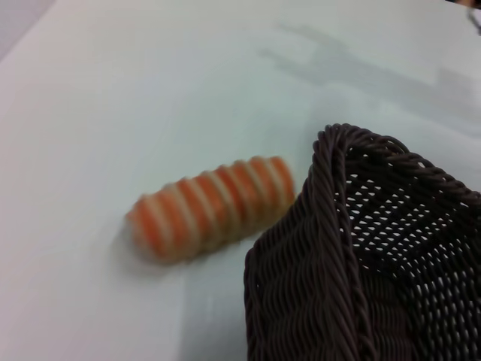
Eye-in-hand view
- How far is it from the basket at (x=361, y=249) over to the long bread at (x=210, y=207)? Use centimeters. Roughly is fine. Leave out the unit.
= 13
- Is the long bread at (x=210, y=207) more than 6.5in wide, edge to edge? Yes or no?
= No
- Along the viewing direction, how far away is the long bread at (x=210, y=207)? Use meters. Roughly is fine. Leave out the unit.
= 0.39
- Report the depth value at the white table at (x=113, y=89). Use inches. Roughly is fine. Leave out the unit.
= 20
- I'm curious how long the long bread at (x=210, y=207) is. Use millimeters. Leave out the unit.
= 154
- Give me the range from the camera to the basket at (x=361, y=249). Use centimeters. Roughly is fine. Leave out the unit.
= 38
